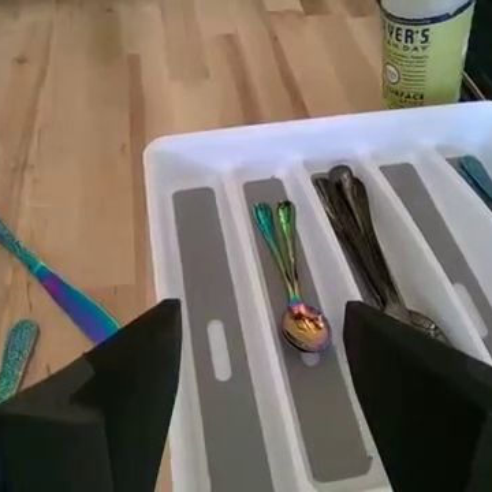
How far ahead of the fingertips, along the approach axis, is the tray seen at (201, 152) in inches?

approx. 10.4 in

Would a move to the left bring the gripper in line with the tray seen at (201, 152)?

yes

